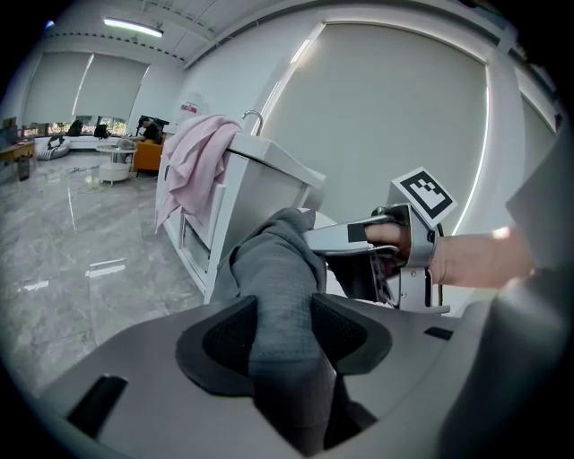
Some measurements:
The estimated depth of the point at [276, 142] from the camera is 931 mm.
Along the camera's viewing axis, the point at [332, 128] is 726 mm out.
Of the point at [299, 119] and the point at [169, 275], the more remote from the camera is the point at [299, 119].
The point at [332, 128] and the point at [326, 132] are 43 mm apart.
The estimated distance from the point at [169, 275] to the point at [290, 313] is 919 mm.
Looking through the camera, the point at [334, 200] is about 788 mm away.
